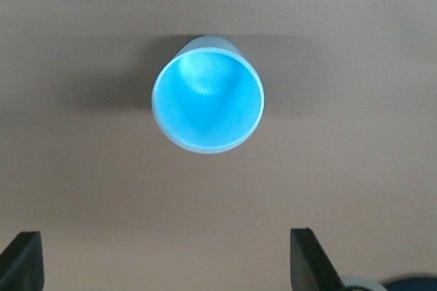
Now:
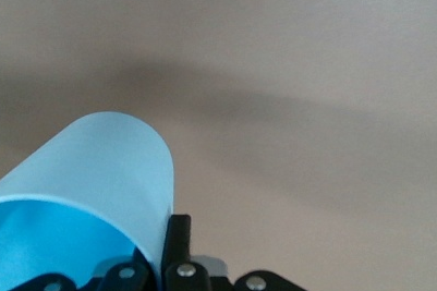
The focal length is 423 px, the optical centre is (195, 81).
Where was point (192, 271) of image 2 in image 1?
on the gripper
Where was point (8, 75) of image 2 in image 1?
[16, 25]
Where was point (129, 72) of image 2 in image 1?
[104, 2]
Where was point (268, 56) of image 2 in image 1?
out of view
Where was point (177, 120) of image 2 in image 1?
[147, 33]
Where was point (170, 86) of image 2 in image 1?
[137, 7]
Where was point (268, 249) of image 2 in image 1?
hidden
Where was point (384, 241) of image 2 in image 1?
[327, 100]
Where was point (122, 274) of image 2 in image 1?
on the gripper
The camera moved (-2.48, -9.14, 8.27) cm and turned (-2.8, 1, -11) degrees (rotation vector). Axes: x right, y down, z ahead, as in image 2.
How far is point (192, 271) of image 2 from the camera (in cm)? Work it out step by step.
Match in image 1: it moves with the camera, so can't triangulate
Depth: about 11.6 cm
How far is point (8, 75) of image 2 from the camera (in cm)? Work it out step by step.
Match in image 1: (16, 25)
Lens distortion: small
With the camera's turn undone = (16, 25) rotated by (2.8, -1, 11) degrees = (22, -31)
Shift in y = -31 - 75 = -106 px
Pixels from centre = -31 - 81 = -112 px
Depth = (focal length * move down - pixels from centre * move ahead) / shift = (423 * (-9.14) - (-112) * 8.27) / (-106) = (-3866.22 - (-926.24)) / (-106) = -2939.98 / (-106) = 27.7 cm
